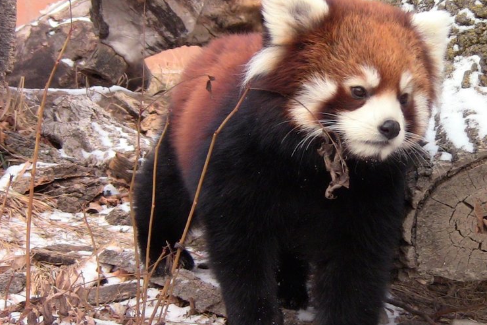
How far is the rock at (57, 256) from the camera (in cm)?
316.8
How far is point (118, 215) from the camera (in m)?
4.020
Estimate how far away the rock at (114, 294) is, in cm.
295.5
